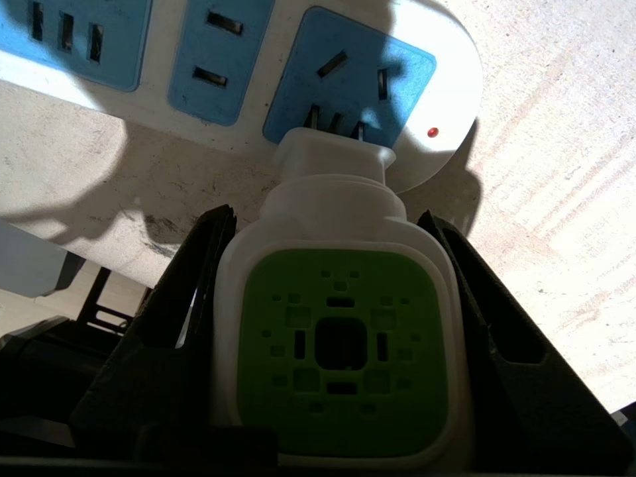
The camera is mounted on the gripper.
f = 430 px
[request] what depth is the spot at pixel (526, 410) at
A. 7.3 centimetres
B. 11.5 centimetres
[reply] A
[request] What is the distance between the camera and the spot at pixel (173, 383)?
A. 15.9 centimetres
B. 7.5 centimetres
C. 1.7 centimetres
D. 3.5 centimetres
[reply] B
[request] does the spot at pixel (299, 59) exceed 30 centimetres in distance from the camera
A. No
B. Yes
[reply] A
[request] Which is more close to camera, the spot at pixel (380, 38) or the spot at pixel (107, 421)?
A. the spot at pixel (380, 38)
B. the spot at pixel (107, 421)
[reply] B
